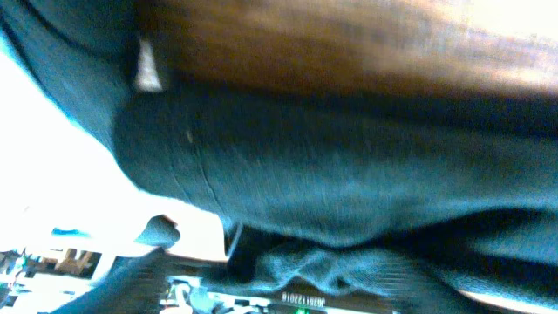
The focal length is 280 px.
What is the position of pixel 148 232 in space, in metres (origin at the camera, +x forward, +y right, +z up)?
(0.175, -0.082, -0.046)

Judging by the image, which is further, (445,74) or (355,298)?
(355,298)

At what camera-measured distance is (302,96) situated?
7.9cm

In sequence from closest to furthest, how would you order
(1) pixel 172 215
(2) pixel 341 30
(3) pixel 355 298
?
(2) pixel 341 30
(1) pixel 172 215
(3) pixel 355 298

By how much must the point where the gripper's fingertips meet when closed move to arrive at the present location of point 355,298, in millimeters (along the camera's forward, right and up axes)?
(206, 81, -117)

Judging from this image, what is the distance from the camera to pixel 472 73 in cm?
6.7

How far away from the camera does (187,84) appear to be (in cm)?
8.1

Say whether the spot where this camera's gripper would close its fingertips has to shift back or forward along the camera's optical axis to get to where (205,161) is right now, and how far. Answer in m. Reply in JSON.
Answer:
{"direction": "back", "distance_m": 0.021}

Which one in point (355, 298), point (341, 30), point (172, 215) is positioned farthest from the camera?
point (355, 298)

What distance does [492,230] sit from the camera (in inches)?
3.18

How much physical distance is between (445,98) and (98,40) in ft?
0.269

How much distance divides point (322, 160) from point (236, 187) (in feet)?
0.083

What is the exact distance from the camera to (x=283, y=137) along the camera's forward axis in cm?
6.9

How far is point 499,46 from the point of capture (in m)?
0.060

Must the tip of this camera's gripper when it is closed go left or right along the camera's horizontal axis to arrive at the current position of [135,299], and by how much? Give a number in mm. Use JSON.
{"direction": "left", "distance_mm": 41}

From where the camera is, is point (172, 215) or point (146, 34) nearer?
point (146, 34)

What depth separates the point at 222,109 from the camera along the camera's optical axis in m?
0.073

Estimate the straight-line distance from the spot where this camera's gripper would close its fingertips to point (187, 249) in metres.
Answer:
0.196

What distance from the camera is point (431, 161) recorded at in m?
0.066

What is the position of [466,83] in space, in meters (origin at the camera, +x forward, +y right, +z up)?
(0.069, 0.046, 0.018)

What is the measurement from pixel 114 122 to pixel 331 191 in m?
0.062

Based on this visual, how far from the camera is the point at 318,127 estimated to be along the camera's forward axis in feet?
0.228

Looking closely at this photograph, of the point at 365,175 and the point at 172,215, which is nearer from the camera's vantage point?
the point at 365,175

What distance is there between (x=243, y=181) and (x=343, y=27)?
0.045 m

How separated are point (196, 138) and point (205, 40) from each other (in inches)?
0.94

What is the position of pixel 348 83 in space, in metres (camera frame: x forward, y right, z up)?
(0.073, 0.018, 0.019)
